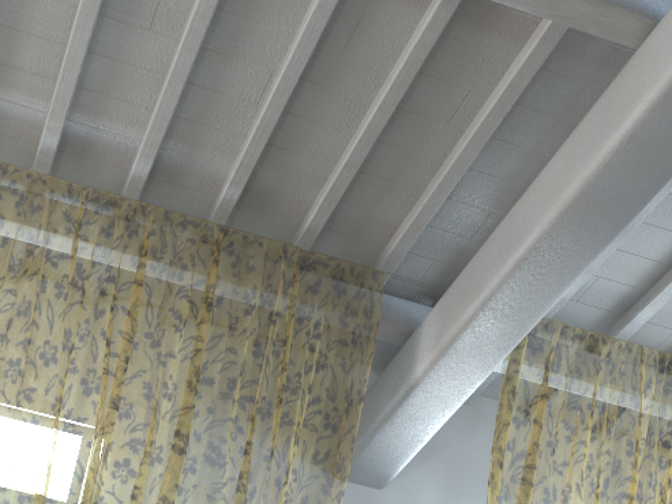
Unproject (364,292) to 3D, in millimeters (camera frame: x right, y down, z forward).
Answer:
(270, 391, 11756)

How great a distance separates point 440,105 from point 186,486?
6587 millimetres

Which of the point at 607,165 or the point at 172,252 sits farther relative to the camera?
the point at 172,252

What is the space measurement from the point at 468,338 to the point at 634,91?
1.42 meters

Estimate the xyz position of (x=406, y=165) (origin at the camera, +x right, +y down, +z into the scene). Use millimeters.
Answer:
(307, -379, 5470)

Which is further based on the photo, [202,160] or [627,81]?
[202,160]

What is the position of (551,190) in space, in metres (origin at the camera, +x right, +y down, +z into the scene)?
(0.84, -0.24, 4.92)

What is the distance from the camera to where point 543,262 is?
5060 millimetres

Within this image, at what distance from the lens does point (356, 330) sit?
11536mm

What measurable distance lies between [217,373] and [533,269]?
665 cm

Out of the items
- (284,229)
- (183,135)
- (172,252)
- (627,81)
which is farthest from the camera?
(172,252)

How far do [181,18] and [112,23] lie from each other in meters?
0.29

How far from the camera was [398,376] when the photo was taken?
5.92m

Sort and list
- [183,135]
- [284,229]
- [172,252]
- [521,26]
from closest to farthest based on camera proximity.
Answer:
1. [521,26]
2. [183,135]
3. [284,229]
4. [172,252]

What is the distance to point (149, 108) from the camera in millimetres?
5246

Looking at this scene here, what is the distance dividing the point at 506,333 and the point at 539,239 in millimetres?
619

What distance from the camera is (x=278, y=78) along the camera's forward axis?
503cm

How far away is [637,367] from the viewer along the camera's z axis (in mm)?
12513

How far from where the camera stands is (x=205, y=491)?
10967 mm

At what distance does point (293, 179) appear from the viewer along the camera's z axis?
5553 mm

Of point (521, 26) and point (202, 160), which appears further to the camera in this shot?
point (202, 160)

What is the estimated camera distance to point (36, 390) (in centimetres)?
1081

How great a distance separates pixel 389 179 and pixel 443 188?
0.81 feet
